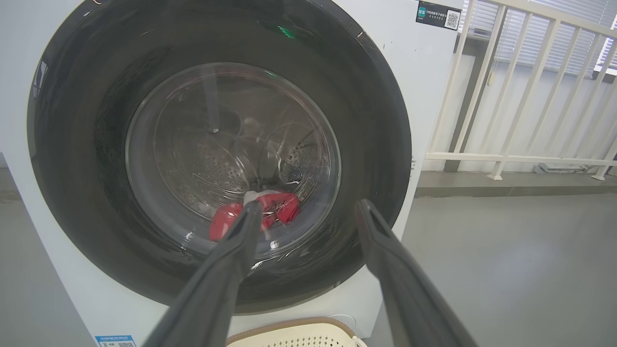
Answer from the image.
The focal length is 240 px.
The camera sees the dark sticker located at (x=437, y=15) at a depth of 0.30 m.
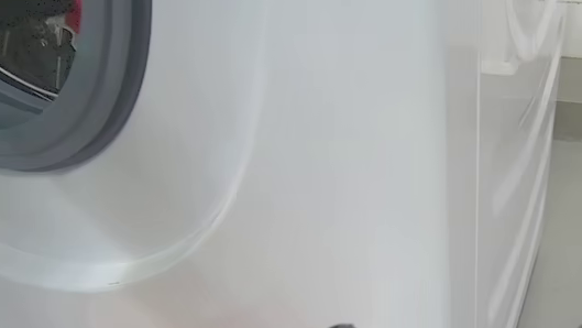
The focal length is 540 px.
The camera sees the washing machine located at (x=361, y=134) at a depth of 0.23 m.
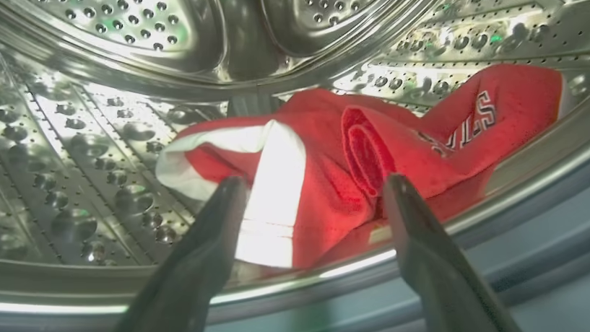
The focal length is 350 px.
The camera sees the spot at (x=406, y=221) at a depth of 0.08 m.
